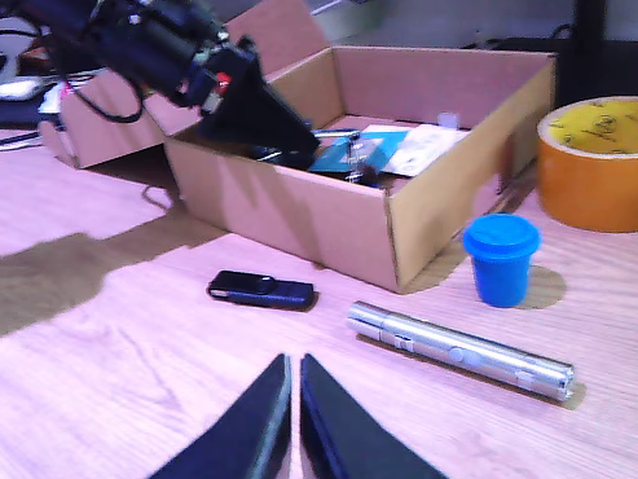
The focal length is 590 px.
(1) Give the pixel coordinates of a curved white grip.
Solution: I don't see the curved white grip anywhere in the frame.
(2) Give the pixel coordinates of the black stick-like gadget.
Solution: column 262, row 289
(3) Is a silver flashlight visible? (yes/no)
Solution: yes
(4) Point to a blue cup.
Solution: column 501, row 259
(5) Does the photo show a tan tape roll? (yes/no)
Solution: yes
